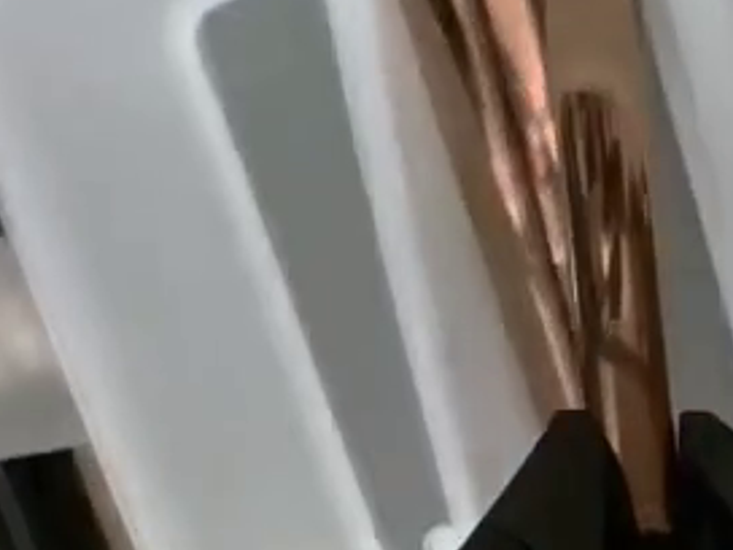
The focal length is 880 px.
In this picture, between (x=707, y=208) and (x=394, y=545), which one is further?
(x=394, y=545)

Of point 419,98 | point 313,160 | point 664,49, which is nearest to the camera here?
point 664,49

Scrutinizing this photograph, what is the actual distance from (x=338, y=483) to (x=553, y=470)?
0.112 metres

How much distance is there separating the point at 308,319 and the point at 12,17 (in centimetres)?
7.8

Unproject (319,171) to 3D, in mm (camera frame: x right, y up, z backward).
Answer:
(-9, 21, -183)

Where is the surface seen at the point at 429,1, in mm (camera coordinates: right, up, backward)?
(11, 47, -150)

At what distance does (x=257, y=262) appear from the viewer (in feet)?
0.632

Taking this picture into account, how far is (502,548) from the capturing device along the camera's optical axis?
0.068 meters

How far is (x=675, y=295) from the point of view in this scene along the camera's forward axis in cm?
14.7

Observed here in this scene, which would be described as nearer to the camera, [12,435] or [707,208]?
[707,208]

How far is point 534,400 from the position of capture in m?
0.160

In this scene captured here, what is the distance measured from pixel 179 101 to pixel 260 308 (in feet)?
0.149

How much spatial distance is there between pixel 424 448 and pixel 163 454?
51mm

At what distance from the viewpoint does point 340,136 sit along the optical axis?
0.585ft

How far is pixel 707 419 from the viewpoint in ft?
0.323

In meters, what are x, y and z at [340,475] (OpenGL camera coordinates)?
(-0.005, -0.043, -0.192)

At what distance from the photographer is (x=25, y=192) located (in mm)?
180

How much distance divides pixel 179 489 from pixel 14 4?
0.310ft

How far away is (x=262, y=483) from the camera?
185 mm

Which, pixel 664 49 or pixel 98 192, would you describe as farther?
pixel 98 192

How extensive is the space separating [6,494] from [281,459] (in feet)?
0.324

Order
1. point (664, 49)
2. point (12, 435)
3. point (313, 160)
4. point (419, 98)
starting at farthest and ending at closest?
point (12, 435) > point (313, 160) > point (419, 98) > point (664, 49)

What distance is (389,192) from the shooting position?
6.76 inches
